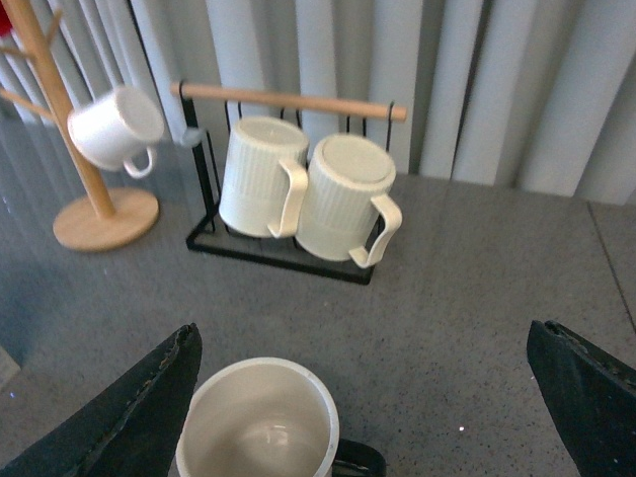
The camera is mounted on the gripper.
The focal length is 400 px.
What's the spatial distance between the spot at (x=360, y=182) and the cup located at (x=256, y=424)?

21.0 cm

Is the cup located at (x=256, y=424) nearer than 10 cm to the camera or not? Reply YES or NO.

NO

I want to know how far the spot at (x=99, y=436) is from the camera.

6.3 cm

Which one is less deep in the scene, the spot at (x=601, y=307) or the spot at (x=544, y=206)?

the spot at (x=601, y=307)

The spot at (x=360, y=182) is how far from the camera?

34.1 cm

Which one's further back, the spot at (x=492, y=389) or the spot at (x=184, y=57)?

the spot at (x=184, y=57)

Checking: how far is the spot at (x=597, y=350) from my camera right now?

8.1 cm

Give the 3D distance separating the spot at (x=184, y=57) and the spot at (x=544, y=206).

58.4 cm

